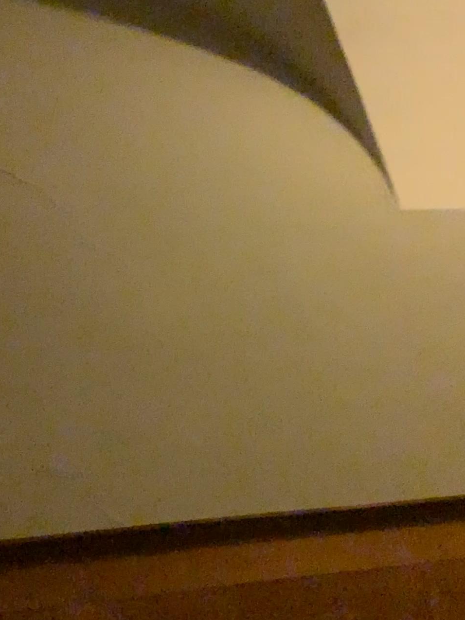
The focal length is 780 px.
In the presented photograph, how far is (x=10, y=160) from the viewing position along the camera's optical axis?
271 centimetres

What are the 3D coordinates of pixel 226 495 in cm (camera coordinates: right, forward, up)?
(-2, 230, -54)

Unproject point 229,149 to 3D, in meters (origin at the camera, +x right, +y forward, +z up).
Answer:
(-0.01, 2.95, 0.61)

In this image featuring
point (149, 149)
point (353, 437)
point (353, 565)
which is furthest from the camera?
point (149, 149)

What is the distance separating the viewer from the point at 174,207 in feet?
9.06

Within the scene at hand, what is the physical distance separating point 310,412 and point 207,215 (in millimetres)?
797

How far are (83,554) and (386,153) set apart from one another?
6.20ft

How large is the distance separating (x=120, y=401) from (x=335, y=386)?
0.69 m

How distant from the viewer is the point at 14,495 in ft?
7.05

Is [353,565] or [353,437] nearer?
[353,565]

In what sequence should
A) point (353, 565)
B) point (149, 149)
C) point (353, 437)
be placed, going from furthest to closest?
point (149, 149), point (353, 437), point (353, 565)

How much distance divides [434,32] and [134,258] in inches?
62.2

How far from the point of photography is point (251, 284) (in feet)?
8.74

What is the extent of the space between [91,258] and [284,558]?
1.12 metres

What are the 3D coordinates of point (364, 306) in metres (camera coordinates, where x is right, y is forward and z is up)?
(0.46, 2.71, 0.01)

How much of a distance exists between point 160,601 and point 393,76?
2171 mm

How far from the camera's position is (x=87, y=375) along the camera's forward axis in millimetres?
2375

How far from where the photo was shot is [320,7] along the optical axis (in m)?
3.03

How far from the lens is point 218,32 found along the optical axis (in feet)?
10.7

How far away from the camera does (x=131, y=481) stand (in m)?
2.24

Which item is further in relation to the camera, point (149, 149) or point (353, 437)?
point (149, 149)

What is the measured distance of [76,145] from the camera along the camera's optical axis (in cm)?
281
